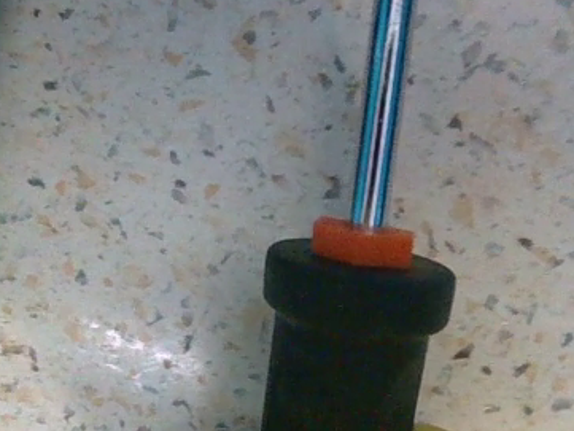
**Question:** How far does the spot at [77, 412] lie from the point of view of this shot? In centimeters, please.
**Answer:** The camera is separated from the spot at [77, 412] by 10.8 centimeters.

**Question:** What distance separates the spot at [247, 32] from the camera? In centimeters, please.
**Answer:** The spot at [247, 32] is at a depth of 9.3 centimeters.

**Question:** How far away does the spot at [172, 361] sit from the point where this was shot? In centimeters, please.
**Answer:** From where the picture was taken, the spot at [172, 361] is about 10.3 centimeters away.

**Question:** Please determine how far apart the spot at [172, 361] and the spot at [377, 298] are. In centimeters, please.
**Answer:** Straight-line distance, the spot at [172, 361] to the spot at [377, 298]: 4.3 centimeters.

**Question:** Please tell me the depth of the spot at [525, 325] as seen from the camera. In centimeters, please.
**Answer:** The camera sees the spot at [525, 325] at a depth of 9.2 centimeters.

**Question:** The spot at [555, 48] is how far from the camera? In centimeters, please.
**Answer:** The estimated depth of the spot at [555, 48] from the camera is 8.6 centimeters.

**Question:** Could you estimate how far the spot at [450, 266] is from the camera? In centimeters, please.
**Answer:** The range from the camera to the spot at [450, 266] is 9.3 centimeters.

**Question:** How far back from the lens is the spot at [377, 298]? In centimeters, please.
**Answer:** The estimated depth of the spot at [377, 298] from the camera is 7.5 centimeters.

